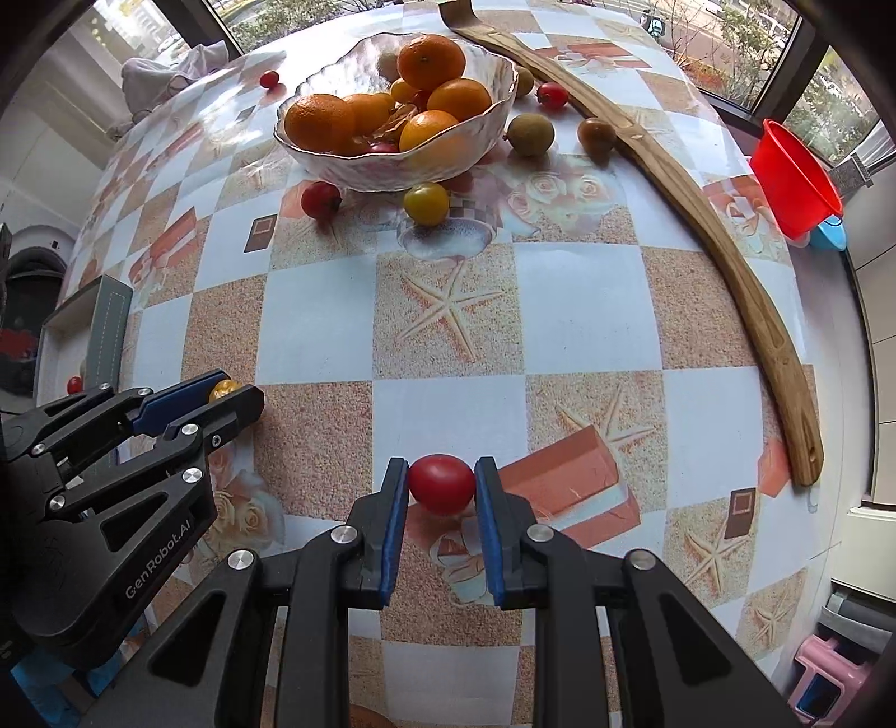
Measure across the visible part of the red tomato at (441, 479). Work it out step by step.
Real size: about 2.2 cm
Edges: (441, 453), (441, 518)
Size in pixels = 518 - 453 = 65 px
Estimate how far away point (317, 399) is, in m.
0.15
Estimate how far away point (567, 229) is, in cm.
14.7
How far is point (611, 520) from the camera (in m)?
0.12
